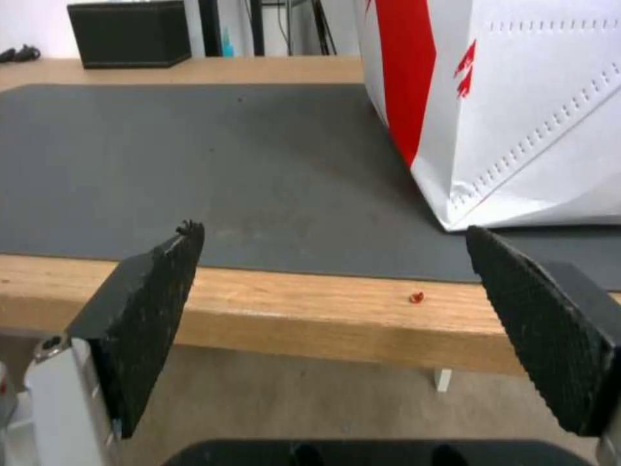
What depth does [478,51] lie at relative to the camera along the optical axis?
18.6 centimetres

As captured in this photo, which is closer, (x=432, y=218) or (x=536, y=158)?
(x=536, y=158)

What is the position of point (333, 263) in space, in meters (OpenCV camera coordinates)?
(0.016, 0.015, 0.212)

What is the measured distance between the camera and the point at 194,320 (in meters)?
0.185

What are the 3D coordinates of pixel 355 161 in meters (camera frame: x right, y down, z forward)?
(0.046, -0.054, 0.319)

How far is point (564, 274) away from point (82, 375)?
4.81 inches

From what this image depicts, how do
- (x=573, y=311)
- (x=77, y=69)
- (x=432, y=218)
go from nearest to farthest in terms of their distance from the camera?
(x=573, y=311) < (x=432, y=218) < (x=77, y=69)

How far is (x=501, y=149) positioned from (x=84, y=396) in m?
0.234

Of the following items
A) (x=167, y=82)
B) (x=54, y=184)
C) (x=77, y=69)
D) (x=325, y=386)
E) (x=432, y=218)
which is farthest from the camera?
(x=325, y=386)

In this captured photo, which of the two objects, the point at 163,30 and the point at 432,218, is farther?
the point at 163,30

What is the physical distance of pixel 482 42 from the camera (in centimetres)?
18.4

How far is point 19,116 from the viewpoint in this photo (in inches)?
17.71

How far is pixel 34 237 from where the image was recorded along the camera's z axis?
0.796 ft

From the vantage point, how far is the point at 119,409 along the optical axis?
7.6 centimetres

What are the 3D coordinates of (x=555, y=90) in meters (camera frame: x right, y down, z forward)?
(0.150, -0.066, 0.191)

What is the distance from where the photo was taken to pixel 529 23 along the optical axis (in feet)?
0.586

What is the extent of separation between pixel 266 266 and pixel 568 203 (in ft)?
0.703

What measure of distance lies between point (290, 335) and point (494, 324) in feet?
0.375

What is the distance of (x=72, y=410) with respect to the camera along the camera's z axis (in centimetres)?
6.1

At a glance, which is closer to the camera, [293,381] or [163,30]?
[163,30]

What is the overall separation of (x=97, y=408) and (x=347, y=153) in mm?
296

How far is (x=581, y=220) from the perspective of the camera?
0.747 ft

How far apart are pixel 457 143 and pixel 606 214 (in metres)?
0.121
